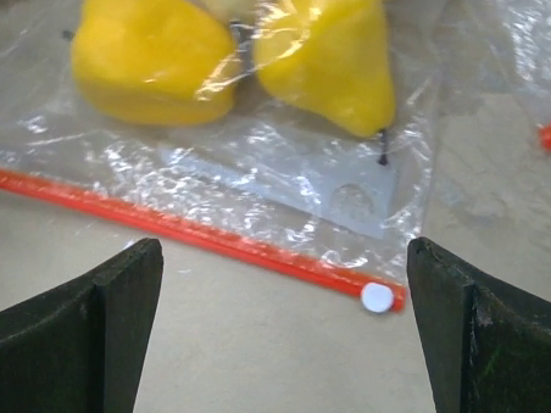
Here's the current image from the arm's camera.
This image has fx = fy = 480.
### The yellow pepper near [152, 60], left or right of the fingertips, and how much?
It comes to 0.067 m left.

### After a 0.3 m push forward along its pointing axis, is the end effector still shy of the yellow pepper near [152, 60]? (yes/no)
no

